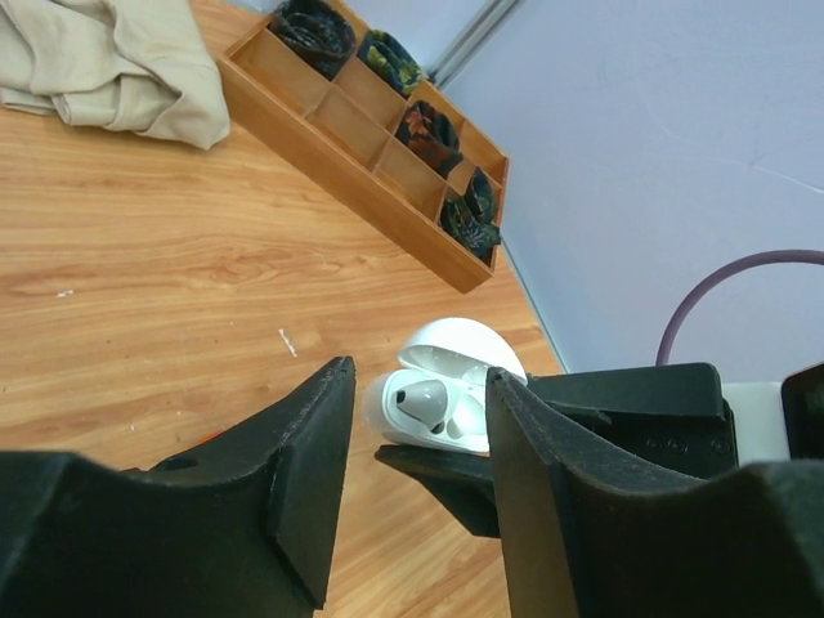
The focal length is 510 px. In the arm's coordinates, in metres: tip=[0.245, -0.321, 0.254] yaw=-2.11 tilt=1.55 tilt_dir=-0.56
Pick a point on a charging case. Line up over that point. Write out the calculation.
Charging case: pixel (453, 353)
Where the gripper would land: (402, 385)
Offset right in the image ≈ 0.009 m
Offset up in the image ≈ 0.009 m
Image right, in the arm's axes = (cos(yaw), sin(yaw)) = (cos(-2.11), sin(-2.11)) = (-0.513, -0.858)
Image up, in the arm's axes = (-sin(yaw), cos(yaw)) = (0.858, -0.513)
Move = offset right × image right + offset up × image up = 0.009 × (-0.513, -0.858) + 0.009 × (0.858, -0.513) = (0.003, -0.012) m
Goal = tip + move = (0.245, -0.321) + (0.003, -0.012) = (0.248, -0.333) m
Length of the move = √(0.003² + (-0.012)²) = 0.012 m
Lined up to begin with (within 0.02 m)? 0.012 < 0.02, so yes
